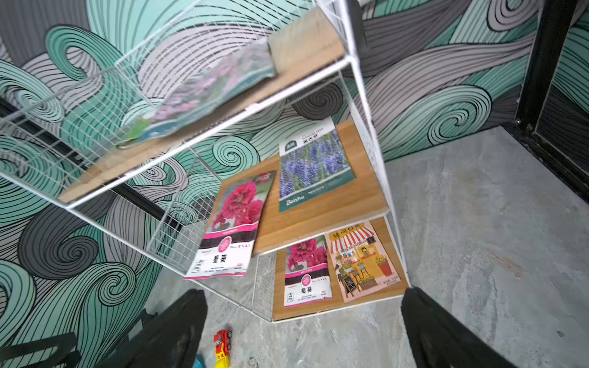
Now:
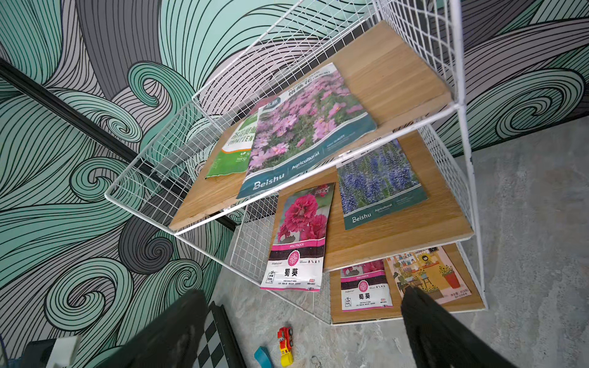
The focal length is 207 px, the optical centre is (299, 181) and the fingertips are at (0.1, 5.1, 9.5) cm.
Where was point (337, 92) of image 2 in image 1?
[257, 55]
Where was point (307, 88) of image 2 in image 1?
[234, 55]
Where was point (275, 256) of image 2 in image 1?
[206, 245]
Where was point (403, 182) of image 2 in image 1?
[336, 166]
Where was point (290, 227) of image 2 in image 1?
[226, 214]
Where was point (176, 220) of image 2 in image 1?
[69, 189]
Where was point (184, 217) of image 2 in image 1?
[78, 185]
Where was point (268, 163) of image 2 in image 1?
[172, 116]
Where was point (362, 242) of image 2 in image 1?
[293, 223]
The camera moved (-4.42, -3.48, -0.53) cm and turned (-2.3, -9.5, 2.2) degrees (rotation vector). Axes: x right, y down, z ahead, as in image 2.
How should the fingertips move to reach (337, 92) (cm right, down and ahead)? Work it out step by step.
Same point in image 1: (257, 55)
Lens distortion: small
Without the rotation = (257, 55) rotated by (2.3, 9.5, -2.2) degrees = (286, 47)
Shift in x = 286 − 337 = -51 px
Pixels from centre = 286 − 299 = -13 px
Depth = (focal length × move right − pixels from centre × move ahead) / shift = (207 × (-4.42) − (-13) × (-0.53)) / (-51) = (-914.94 − 6.89) / (-51) = -921.83 / (-51) = 18.1 cm
Right of the camera ≈ 3.3 cm
Down from the camera ≈ -7.2 cm
Offset = (right, down, depth) − fingertips = (3.3, -7.2, 18.1) − (0.1, 5.1, 9.5) = (3.2, -12.3, 8.6) cm
Between the fingers? no
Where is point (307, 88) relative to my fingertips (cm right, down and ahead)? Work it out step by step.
Same point in image 1: (234, 55)
Lens distortion: small
Without the rotation = (234, 55) rotated by (2.3, 9.5, -2.2) degrees = (264, 51)
Shift in x = 264 − 307 = -43 px
Pixels from centre = 264 − 299 = -35 px
Depth = (focal length × move right − pixels from centre × move ahead) / shift = (207 × (-4.42) − (-35) × (-0.53)) / (-43) = (-914.94 − 18.55) / (-43) = -933.49 / (-43) = 21.7 cm
Right of the camera ≈ 0.8 cm
Down from the camera ≈ -9.1 cm
Offset = (right, down, depth) − fingertips = (0.8, -9.1, 21.7) − (0.1, 5.1, 9.5) = (0.7, -14.2, 12.2) cm
Between the fingers? no
